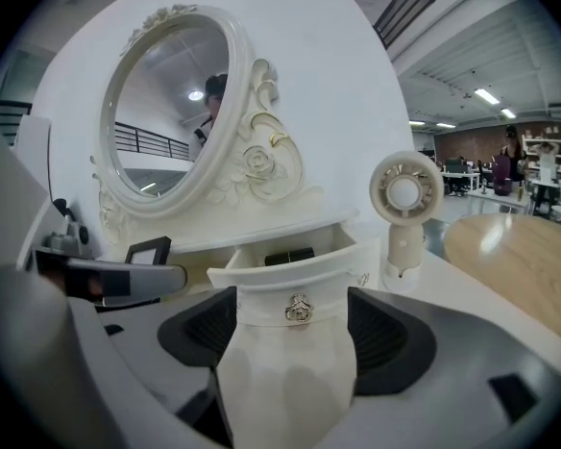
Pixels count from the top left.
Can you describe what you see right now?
I see a white vanity with an ornate oval mirror, an open drawer and a small white fan, with my gripper in front and an office-like space behind.

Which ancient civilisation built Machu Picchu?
The Inca.

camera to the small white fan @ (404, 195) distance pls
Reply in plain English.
The small white fan @ (404, 195) has a depth from the camera of 4.1 inches.

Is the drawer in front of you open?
Yes, it's open.

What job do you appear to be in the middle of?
Opening or closing a vanity drawer.

